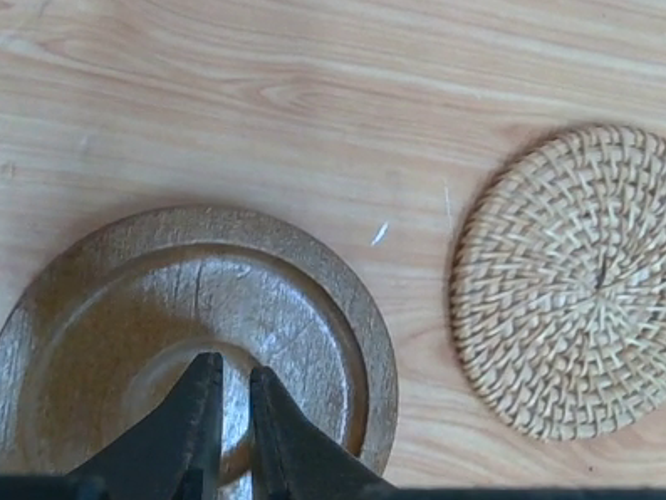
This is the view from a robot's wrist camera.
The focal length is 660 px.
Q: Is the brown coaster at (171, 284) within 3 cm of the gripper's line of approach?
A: yes
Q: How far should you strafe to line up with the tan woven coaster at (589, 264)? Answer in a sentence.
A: The left-right offset of the tan woven coaster at (589, 264) with respect to the end effector is 11.0 cm right.
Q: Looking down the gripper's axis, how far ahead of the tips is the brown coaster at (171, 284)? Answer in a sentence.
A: The forward offset of the brown coaster at (171, 284) from the gripper's fingertips along the gripper's axis is 2.5 cm.
